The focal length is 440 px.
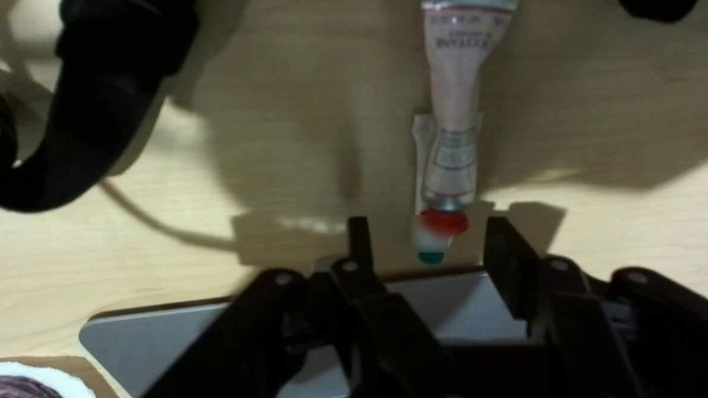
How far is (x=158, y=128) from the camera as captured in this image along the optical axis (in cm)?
15.1

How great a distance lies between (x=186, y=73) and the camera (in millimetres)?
139

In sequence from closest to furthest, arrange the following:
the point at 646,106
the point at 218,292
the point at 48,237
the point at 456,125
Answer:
the point at 456,125
the point at 646,106
the point at 48,237
the point at 218,292

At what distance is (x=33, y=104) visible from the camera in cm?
14.1

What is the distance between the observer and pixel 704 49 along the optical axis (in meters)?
0.15

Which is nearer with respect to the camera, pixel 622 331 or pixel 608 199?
pixel 622 331

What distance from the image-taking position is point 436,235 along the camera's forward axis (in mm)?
160

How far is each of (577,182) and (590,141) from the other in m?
0.02

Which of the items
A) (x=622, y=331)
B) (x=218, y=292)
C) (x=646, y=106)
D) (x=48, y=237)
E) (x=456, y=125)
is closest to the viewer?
(x=622, y=331)

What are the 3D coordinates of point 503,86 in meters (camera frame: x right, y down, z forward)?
(0.051, -0.038, 0.151)

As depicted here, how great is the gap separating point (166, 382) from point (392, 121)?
10.9 centimetres

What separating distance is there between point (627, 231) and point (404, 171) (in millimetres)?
116

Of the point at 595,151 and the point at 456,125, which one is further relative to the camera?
the point at 595,151

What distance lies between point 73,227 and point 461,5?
168 millimetres

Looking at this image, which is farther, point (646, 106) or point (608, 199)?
point (608, 199)

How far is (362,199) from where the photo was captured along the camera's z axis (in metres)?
0.18

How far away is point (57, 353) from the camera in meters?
0.24

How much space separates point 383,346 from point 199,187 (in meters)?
0.11

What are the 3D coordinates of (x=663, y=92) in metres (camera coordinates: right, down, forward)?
(0.110, -0.038, 0.157)

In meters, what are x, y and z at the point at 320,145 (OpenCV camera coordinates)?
(-0.012, -0.020, 0.161)

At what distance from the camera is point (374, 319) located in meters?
0.09

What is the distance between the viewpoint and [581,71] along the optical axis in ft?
0.49

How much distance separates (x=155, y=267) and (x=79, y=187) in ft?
0.26
